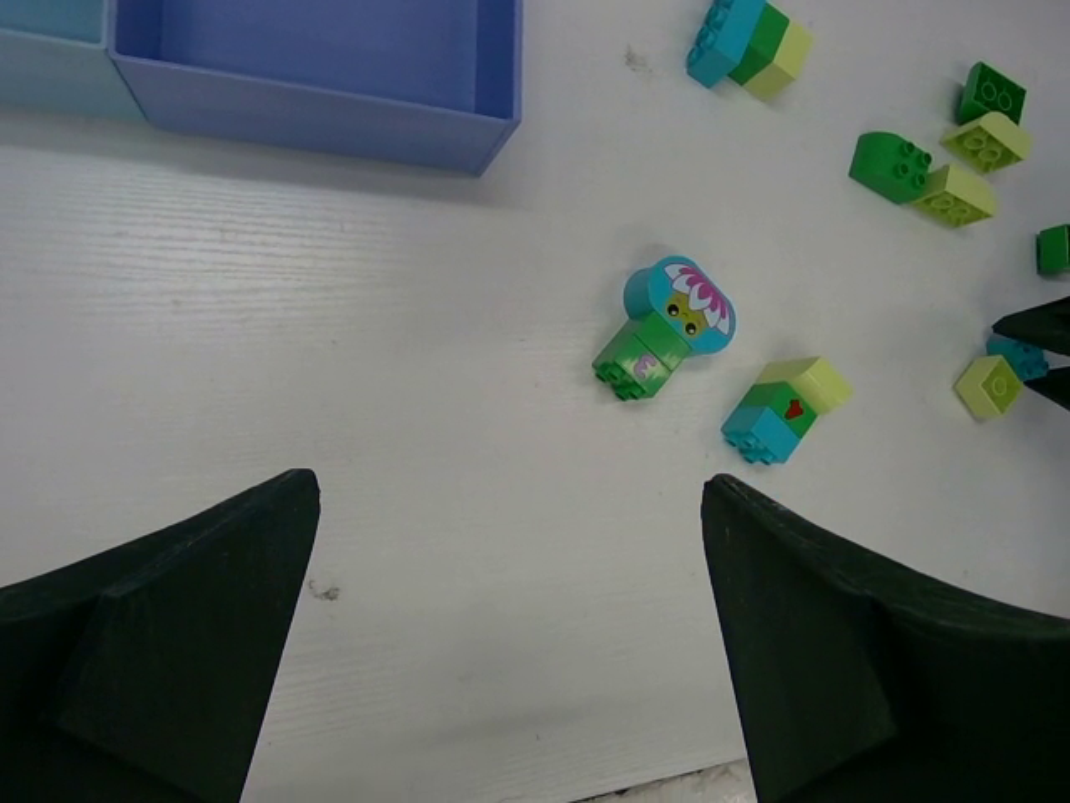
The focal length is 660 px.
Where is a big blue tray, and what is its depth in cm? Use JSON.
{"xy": [410, 82], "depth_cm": 35.1}
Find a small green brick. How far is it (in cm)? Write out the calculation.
Position in the image: (778, 397)
Edge pixels: (750, 388), (814, 421)
Span in pixels = √((814 - 750)² + (421 - 388)²) = 72 px
Actual span ≈ 4.2 cm
Depth = focal length · actual span / span in pixels = 660 · 4.2 / 72 = 38.5 cm
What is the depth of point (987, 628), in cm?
6.3
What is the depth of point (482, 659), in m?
0.36
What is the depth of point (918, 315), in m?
0.46
